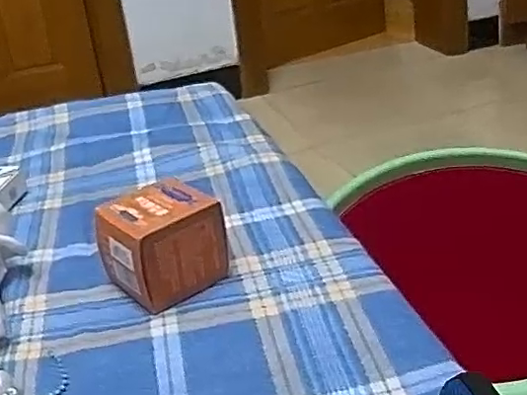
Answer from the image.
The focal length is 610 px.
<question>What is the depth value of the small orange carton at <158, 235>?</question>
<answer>Roughly 279 millimeters</answer>
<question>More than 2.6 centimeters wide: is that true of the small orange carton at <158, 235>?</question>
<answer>Yes</answer>
